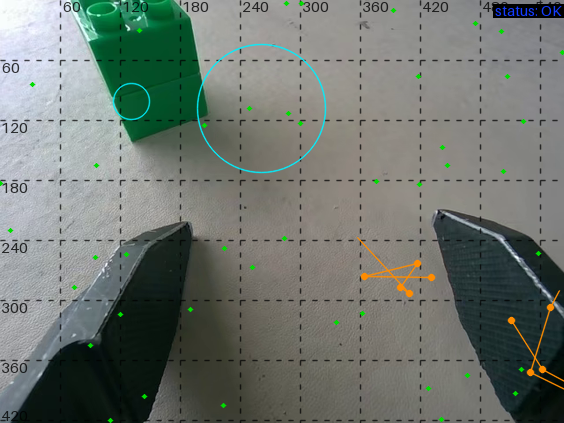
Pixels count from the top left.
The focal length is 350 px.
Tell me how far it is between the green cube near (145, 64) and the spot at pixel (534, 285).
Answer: Approximately 0.12 m
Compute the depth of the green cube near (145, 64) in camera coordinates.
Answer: Approximately 0.11 m
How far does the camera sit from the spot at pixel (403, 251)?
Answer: Approximately 0.10 m
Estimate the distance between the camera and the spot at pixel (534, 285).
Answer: Approximately 0.06 m
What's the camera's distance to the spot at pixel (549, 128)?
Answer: Approximately 0.14 m
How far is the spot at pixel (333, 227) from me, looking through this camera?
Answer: Approximately 0.11 m
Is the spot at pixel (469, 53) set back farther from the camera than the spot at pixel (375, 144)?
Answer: Yep
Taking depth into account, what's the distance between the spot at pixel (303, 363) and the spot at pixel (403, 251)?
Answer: Approximately 0.04 m
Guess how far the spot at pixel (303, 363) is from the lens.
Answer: Approximately 0.09 m
